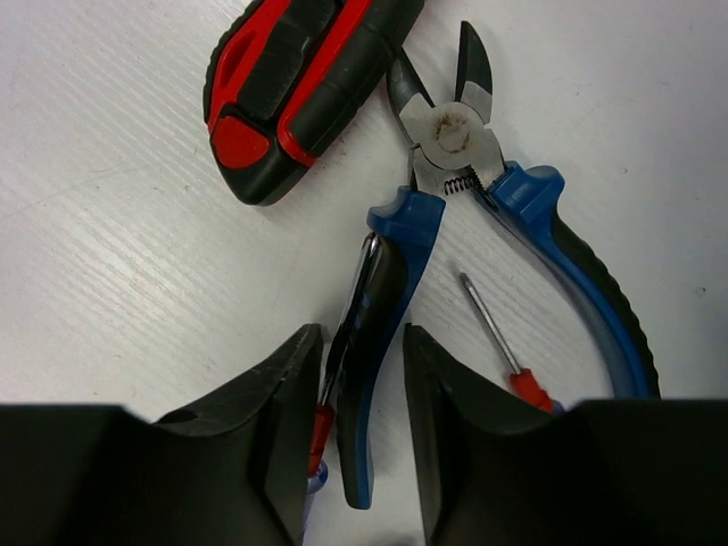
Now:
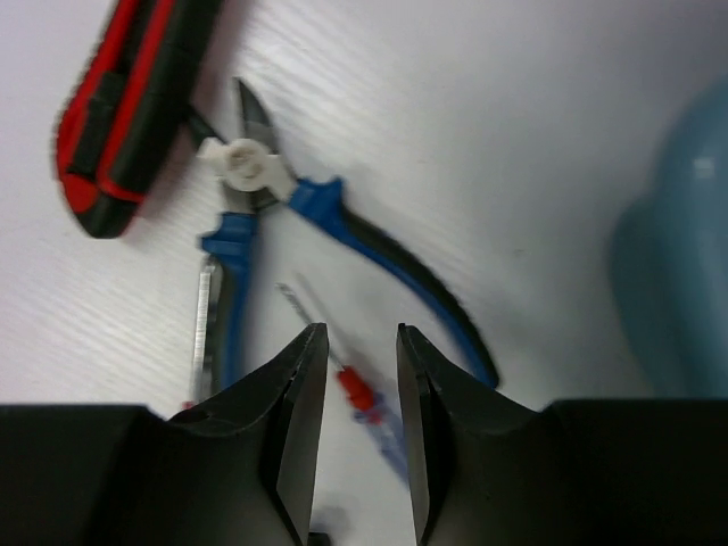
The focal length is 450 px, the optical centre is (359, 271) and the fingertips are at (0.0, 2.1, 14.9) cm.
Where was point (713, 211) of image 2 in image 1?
out of view
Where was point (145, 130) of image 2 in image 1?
[351, 75]
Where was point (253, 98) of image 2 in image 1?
[482, 53]
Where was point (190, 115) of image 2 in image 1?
[397, 63]
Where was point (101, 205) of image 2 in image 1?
[269, 164]
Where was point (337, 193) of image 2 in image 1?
[556, 192]
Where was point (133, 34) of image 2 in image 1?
out of view
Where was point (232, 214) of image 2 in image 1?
[417, 192]
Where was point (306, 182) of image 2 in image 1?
[518, 170]
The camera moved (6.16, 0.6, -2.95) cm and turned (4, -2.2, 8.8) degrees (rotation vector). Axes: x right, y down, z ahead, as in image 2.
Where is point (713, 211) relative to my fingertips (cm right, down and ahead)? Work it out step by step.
Match in image 1: out of view, so can't triangulate
Depth ≈ 15.0 cm
Right of the camera ≈ 12.0 cm
Down from the camera ≈ -2.0 cm
Offset = (right, down, depth) - fingertips = (12.0, -2.0, 15.0) - (0.0, 2.1, 14.9) = (12.0, -4.1, 0.1) cm
If I closed now, would that point be between the fingertips? no
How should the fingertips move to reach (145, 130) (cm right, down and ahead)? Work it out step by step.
Match in image 1: (351, 75)
Lens distortion: small
Corrected for the turn = (351, 75) rotated by (-4, 2.2, -8.8) degrees = (342, 114)
Disparity in x = 342 - 145 = 197 px
Pixels from centre = 342 - 359 = -17 px
Depth = (focal length × move right - pixels from centre × move ahead) / disparity = (450 × 6.16 - (-17) × (-2.95)) / 197 = (2772 - 50.15) / 197 = 2721.85 / 197 = 13.8 cm
Right of the camera ≈ -6.7 cm
Down from the camera ≈ -4.4 cm
Offset = (right, down, depth) - fingertips = (-6.7, -4.4, 13.8) - (0.0, 2.1, 14.9) = (-6.7, -6.5, -1.1) cm
If I closed now, would that point be between the fingertips? no
